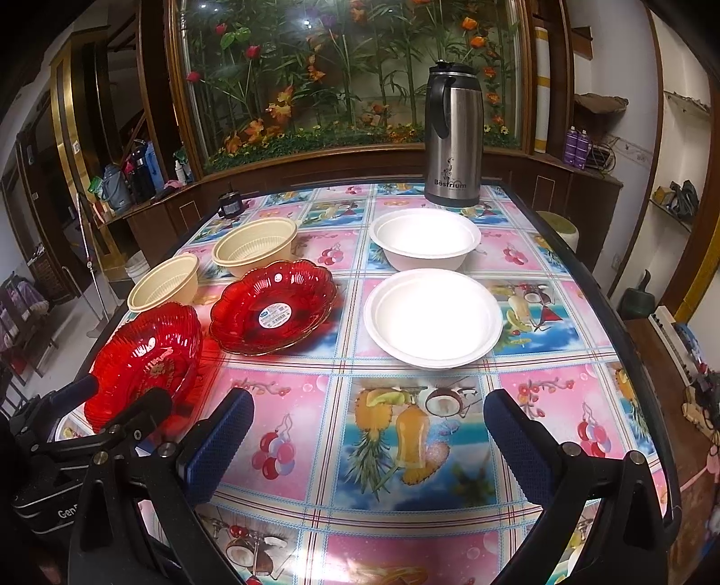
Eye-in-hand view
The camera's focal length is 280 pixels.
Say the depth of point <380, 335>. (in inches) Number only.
9.3
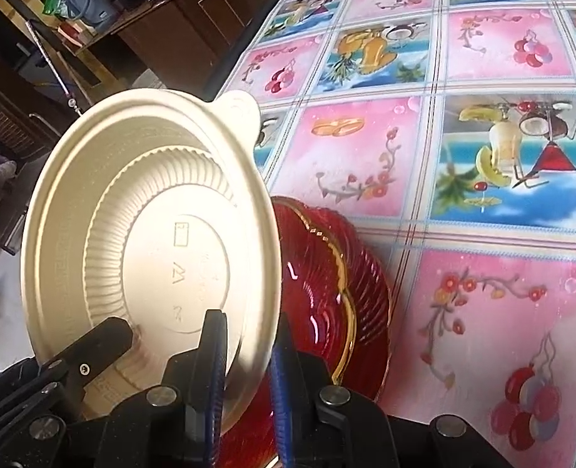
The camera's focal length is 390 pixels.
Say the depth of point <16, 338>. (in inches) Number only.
73.3
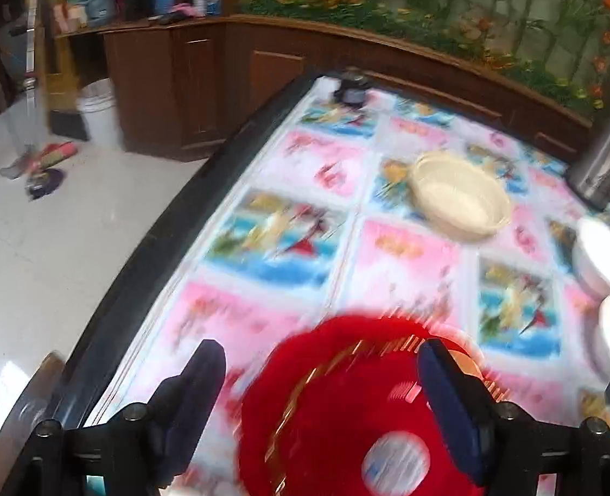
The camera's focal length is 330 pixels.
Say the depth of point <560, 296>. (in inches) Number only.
13.4
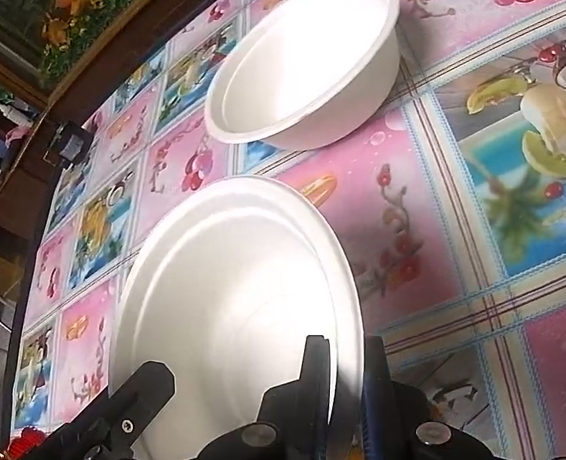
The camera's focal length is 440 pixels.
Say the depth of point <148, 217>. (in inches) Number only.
15.7
